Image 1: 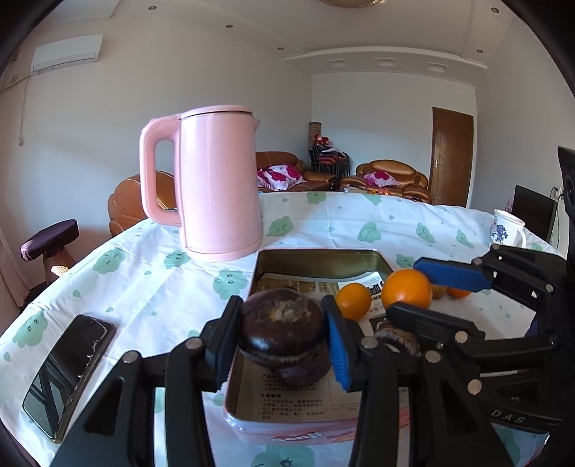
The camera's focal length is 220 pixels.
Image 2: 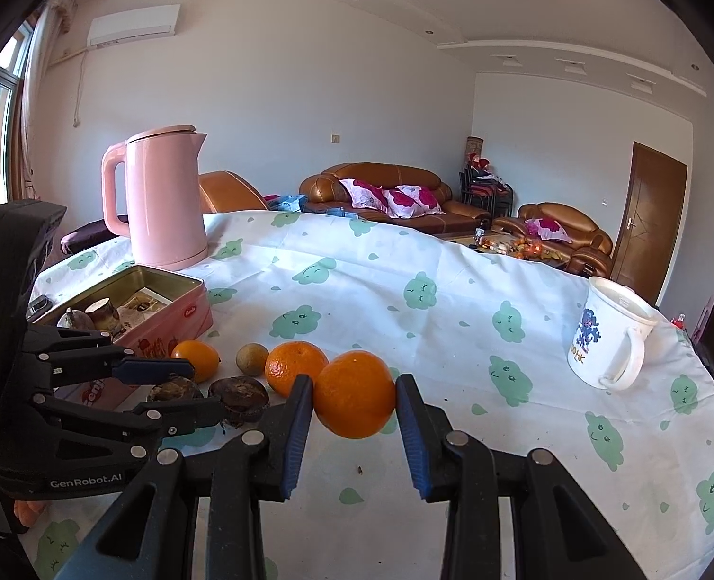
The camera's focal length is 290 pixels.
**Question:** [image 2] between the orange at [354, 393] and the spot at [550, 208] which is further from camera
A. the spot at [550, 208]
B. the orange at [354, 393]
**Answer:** A.

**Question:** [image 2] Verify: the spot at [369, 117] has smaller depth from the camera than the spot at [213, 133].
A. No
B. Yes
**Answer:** A.

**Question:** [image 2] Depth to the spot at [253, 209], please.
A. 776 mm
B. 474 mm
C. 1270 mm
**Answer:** C.

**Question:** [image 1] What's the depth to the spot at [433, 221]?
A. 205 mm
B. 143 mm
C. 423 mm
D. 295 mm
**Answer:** C.

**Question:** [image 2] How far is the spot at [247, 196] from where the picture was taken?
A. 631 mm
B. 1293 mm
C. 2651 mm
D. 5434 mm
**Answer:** B.

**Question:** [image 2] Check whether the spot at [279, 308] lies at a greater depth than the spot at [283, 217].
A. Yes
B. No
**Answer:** B.

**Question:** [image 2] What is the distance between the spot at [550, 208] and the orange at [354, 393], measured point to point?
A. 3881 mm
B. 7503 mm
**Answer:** A.

